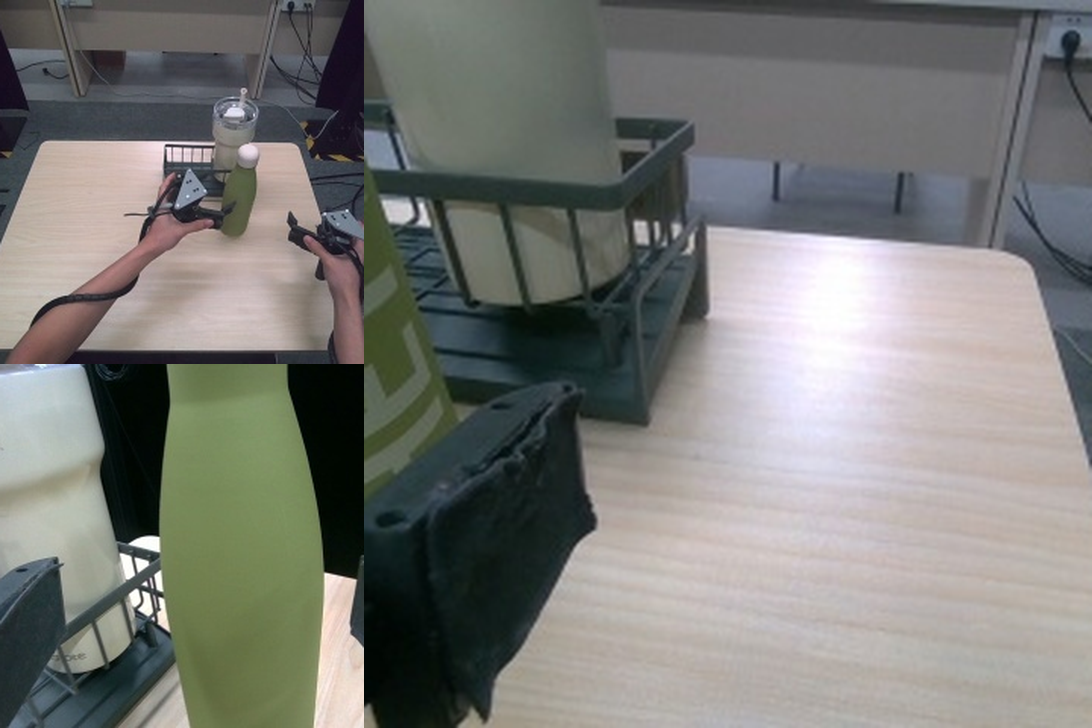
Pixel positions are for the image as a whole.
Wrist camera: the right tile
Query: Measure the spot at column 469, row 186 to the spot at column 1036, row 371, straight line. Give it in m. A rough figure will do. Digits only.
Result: 0.26
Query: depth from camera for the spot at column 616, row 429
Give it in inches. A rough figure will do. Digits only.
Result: 11
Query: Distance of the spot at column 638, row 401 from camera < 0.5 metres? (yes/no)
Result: yes
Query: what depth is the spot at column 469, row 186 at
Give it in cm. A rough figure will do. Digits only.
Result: 25
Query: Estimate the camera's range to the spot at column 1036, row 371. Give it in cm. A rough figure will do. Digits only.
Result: 31
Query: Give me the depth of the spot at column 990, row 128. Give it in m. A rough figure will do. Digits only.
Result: 1.42
